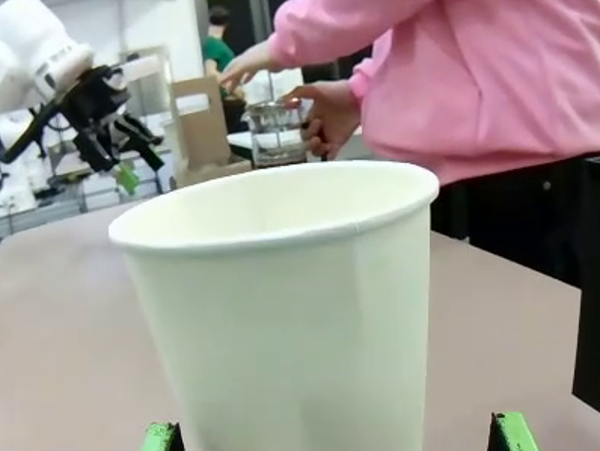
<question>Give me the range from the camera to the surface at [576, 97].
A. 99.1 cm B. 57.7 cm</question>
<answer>B. 57.7 cm</answer>
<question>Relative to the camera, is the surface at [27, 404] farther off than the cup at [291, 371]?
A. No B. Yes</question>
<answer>B. Yes</answer>
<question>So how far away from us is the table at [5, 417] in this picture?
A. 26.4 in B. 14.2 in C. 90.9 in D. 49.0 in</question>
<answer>B. 14.2 in</answer>
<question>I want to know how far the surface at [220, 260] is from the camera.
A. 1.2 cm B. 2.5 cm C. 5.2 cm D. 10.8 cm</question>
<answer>D. 10.8 cm</answer>
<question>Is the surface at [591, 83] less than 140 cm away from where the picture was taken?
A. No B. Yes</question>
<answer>B. Yes</answer>
